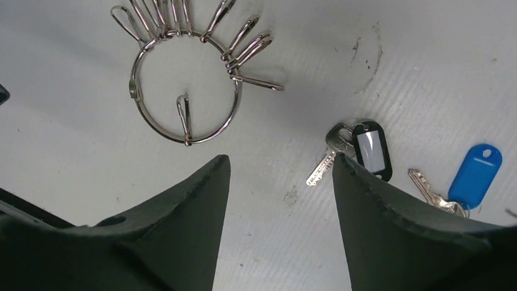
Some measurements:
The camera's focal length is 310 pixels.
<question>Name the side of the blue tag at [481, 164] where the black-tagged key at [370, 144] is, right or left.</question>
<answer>left</answer>
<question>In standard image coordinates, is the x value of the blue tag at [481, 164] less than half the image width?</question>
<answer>no</answer>
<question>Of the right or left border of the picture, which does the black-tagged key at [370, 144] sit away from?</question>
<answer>left</answer>
